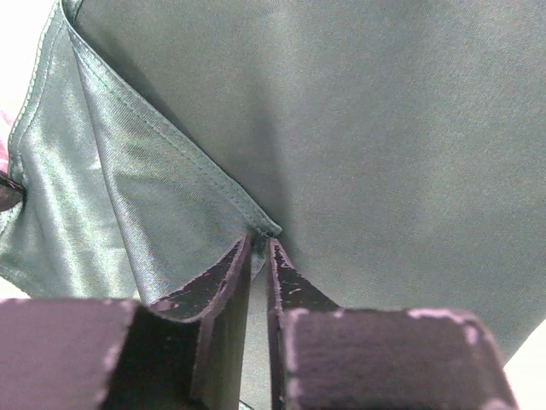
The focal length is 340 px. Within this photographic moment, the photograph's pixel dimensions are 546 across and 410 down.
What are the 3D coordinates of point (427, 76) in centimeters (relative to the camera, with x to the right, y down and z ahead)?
(5.9, -4.9, 12.5)

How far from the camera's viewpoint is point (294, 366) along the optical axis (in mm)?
31

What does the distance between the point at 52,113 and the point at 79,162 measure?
2.5cm

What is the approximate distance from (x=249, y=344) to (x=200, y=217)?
7.0cm

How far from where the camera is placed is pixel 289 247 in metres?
0.15

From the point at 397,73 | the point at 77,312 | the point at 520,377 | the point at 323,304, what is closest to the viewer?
the point at 77,312

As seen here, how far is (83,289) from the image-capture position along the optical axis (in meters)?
0.17

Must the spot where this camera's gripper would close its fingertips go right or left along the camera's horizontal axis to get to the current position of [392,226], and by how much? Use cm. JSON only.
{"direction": "right", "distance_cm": 5.6}

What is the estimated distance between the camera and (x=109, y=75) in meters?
0.14

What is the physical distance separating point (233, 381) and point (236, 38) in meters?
0.13

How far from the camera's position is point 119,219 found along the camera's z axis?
156mm

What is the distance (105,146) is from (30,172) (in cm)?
4.9

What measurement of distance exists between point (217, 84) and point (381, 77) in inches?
2.60

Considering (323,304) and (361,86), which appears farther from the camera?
(361,86)

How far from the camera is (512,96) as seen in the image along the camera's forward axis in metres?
0.12

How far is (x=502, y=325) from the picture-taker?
14.3 cm

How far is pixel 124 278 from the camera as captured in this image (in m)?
0.17

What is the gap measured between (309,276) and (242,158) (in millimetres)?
62

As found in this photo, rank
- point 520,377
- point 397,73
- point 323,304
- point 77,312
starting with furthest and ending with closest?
point 520,377 > point 397,73 > point 323,304 > point 77,312

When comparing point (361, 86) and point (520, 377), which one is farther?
point (520, 377)

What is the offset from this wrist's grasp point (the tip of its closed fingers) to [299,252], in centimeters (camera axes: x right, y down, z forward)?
(1.9, 0.3, 0.3)

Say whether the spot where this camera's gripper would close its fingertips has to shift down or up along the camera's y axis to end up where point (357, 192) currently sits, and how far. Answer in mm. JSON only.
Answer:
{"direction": "up", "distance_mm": 24}

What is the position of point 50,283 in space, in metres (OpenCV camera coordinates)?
(-0.119, 0.041, 0.178)

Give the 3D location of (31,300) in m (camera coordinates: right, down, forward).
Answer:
(-0.025, 0.010, 0.035)

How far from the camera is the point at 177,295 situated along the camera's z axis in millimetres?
84

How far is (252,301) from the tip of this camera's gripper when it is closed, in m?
0.03
